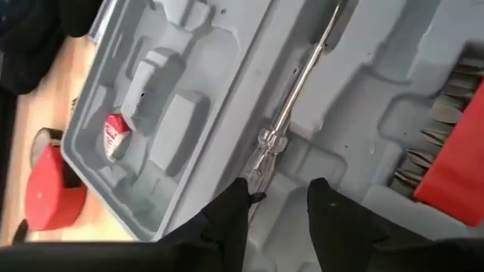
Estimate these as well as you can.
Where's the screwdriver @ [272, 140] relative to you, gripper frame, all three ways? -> Left by 0.1 inches; up by 0.7 inches; forward by 0.5 inches.
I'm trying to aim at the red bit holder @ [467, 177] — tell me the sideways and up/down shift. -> Right by 2.1 inches; up by 0.8 inches.
